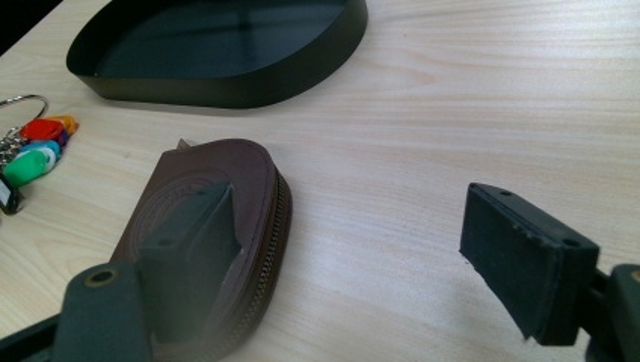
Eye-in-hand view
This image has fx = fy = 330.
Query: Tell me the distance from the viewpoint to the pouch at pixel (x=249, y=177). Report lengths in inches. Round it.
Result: 6in.
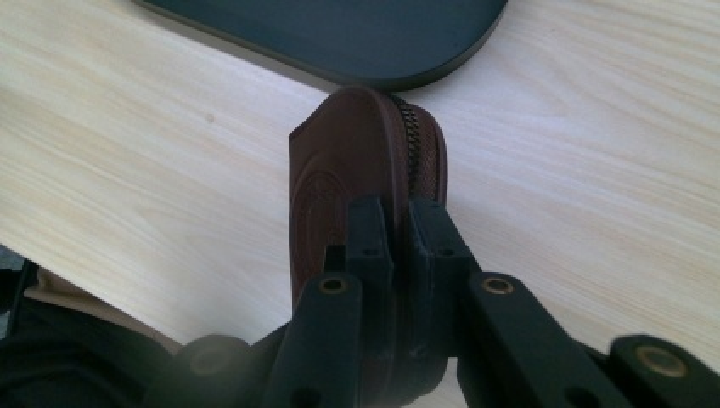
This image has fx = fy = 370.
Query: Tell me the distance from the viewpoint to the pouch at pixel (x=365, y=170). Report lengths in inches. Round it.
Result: 5in.
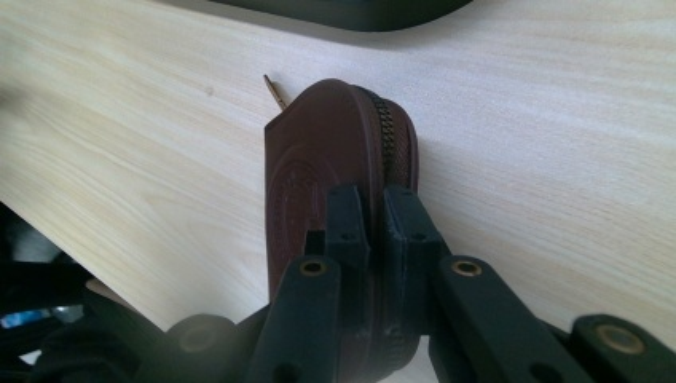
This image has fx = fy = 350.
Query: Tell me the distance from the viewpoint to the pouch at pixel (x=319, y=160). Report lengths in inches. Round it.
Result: 6in.
